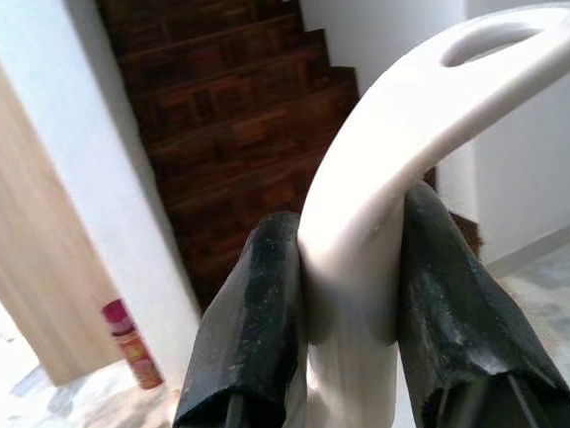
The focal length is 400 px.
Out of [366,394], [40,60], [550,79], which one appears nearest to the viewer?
[550,79]

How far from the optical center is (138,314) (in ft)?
3.320

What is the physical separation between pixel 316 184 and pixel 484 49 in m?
0.037

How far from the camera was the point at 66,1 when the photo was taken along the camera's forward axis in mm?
865

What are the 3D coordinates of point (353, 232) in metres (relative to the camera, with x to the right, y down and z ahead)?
(0.011, 0.003, 0.063)

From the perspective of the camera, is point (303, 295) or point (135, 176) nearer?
point (303, 295)

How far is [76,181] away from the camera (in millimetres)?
879

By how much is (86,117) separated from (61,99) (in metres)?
0.059

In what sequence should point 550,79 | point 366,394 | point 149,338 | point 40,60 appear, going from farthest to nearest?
point 149,338, point 40,60, point 366,394, point 550,79

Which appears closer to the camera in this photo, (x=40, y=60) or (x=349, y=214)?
(x=349, y=214)

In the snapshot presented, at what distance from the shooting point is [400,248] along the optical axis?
6.9 cm

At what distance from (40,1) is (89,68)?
15.0 cm

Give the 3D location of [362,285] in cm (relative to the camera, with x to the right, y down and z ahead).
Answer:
(1.3, 1.2, 6.9)

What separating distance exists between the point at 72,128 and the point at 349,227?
0.938 m

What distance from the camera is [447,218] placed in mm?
76

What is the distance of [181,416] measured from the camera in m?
0.063

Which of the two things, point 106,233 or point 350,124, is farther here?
point 106,233

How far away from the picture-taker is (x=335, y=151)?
2.67 inches

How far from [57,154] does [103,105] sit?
0.144 meters

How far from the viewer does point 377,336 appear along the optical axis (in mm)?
79

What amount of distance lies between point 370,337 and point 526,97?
0.050 meters

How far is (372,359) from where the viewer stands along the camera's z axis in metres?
0.083

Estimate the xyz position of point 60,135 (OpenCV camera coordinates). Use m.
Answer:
(-0.480, -0.166, 0.856)
